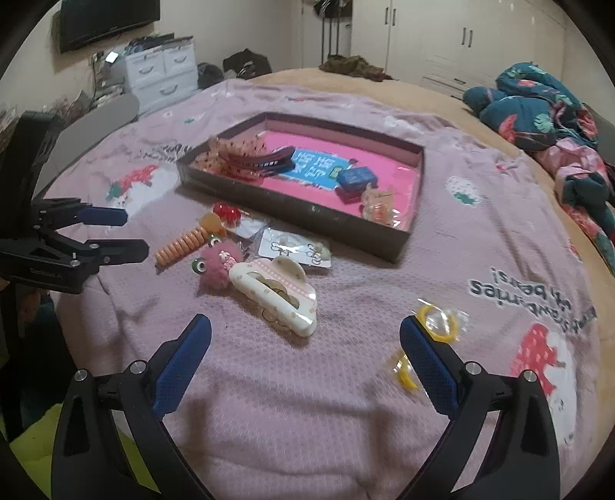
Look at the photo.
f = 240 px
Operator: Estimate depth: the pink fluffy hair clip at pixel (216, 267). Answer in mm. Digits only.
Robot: 177
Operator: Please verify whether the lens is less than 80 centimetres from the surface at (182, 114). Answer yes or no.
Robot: yes
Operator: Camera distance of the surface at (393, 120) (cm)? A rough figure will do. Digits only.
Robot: 46
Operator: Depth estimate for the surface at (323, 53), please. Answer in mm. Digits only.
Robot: 2389
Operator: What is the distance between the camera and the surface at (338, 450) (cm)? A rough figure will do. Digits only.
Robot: 11
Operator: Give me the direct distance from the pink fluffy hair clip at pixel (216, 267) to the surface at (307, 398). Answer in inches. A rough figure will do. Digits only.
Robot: 5
